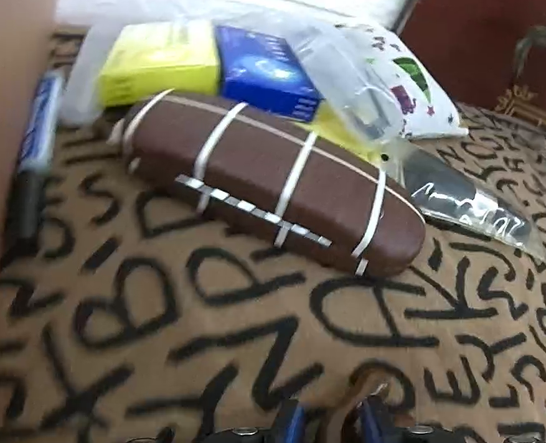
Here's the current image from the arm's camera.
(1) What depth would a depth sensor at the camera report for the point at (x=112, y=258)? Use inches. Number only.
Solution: 7.3
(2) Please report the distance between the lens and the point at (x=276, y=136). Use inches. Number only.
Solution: 8.5
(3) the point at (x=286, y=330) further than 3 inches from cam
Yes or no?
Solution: Yes
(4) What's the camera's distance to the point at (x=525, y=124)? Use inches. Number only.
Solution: 19.2
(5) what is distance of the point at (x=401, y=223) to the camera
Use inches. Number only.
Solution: 8.2
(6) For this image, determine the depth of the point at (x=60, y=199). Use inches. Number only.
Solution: 7.9
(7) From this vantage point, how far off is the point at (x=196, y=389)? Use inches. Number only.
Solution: 6.1
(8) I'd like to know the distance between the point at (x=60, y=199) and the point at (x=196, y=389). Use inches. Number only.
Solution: 4.4
